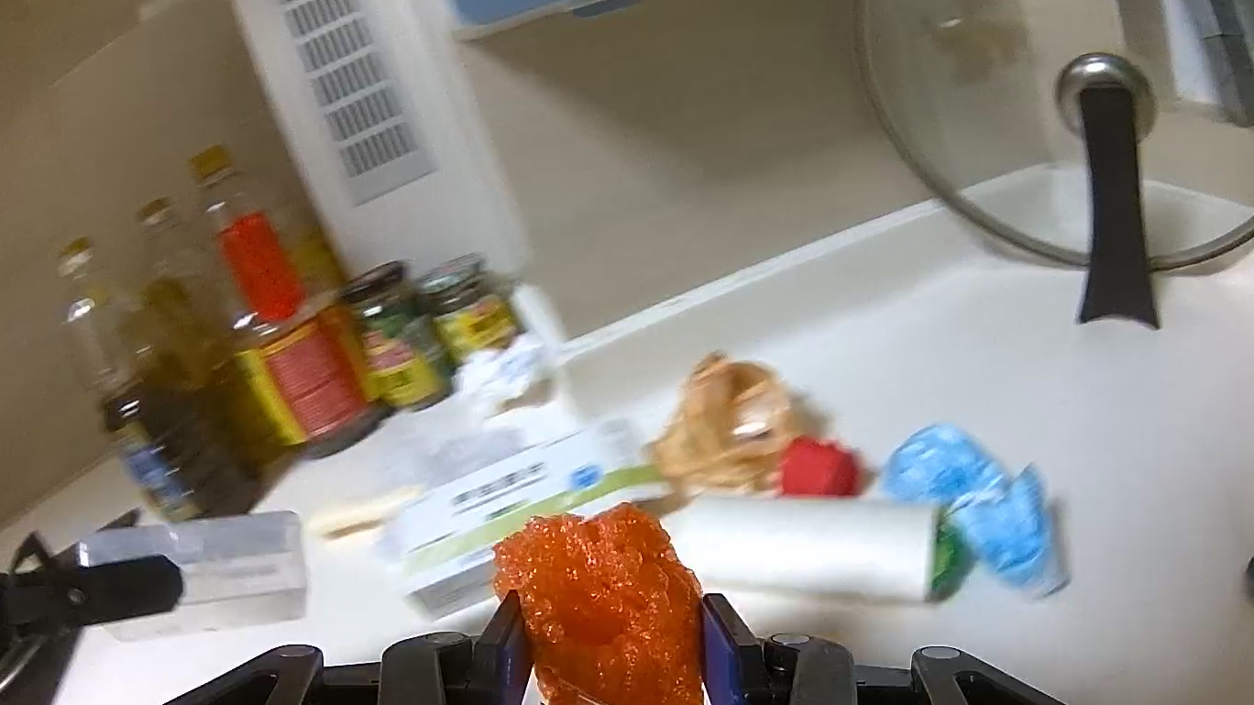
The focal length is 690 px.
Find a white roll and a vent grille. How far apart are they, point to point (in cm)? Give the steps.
White roll: pixel (792, 545), depth ~ 27.1 cm
Vent grille: pixel (365, 114), depth ~ 52.7 cm
Difference in the image plane ~ 44.3 cm
Depth difference = 52.7 - 27.1 = 25.6 cm
Distance = sqrt(difference in the image plane**2 + depth difference**2) = sqrt(44.3**2 + 25.6**2) = 51.2 cm
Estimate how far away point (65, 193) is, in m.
0.56
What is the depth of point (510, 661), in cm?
10.3
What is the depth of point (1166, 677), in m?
0.17
